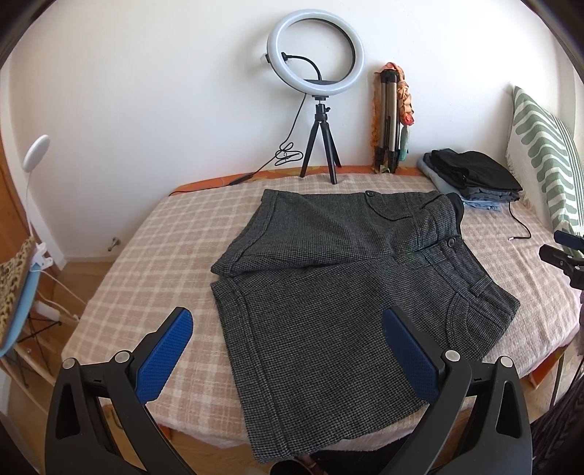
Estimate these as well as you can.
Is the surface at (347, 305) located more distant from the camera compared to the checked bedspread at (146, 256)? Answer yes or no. no
